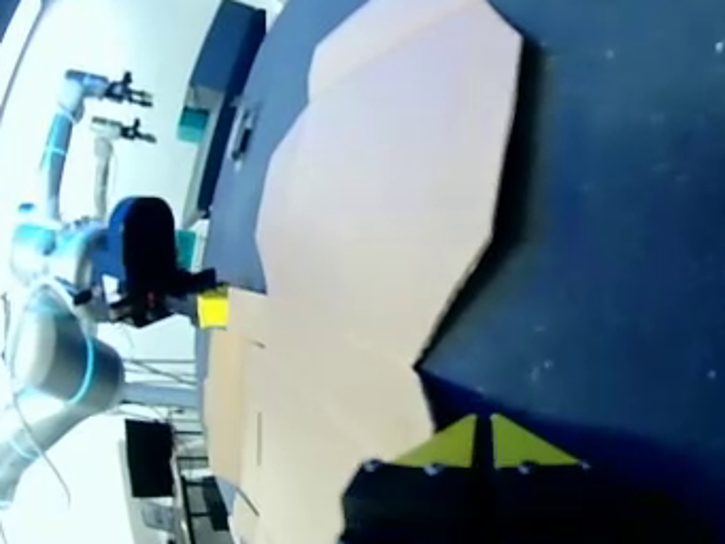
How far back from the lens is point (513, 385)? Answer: 11 centimeters
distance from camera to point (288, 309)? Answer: 27 centimeters
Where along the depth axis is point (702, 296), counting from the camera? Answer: 6 centimeters
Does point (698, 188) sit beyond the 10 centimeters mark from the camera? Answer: Nope
